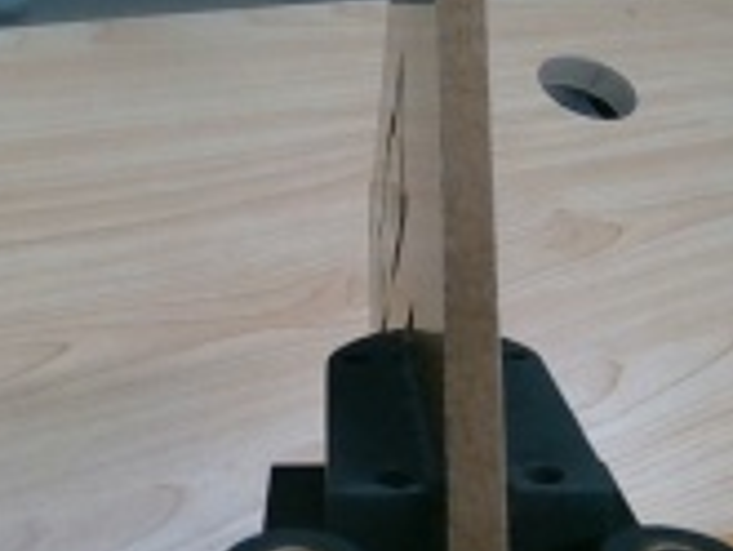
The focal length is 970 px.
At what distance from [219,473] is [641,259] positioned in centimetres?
20.2

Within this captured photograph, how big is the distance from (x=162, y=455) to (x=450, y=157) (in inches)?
8.86

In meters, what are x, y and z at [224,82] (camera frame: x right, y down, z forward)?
(-0.061, -0.082, 0.420)

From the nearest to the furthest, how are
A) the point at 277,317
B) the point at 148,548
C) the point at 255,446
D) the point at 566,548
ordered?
the point at 566,548 → the point at 148,548 → the point at 255,446 → the point at 277,317

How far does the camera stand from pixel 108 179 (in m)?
0.364

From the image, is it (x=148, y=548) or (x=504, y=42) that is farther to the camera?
(x=504, y=42)

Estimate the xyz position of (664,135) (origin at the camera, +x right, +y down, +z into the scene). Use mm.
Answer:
(139, -65, 464)

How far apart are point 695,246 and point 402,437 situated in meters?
0.349

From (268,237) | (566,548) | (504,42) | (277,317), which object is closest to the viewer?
(566,548)

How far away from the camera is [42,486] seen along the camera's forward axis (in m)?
0.271

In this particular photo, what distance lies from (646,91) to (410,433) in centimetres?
42.9

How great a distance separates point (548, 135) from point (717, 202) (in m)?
0.080

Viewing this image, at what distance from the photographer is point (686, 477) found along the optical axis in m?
0.325

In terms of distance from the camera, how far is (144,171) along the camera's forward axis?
0.372 metres

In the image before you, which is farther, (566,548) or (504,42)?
(504,42)

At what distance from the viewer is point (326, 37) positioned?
459 millimetres

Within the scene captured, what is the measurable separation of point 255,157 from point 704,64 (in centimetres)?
25.9

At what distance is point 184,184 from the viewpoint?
0.372 m

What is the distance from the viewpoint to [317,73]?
439mm

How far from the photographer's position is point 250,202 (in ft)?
1.224

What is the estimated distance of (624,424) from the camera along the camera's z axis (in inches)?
13.22

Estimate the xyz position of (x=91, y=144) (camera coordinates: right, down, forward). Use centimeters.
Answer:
(-10.7, -5.0, 37.6)
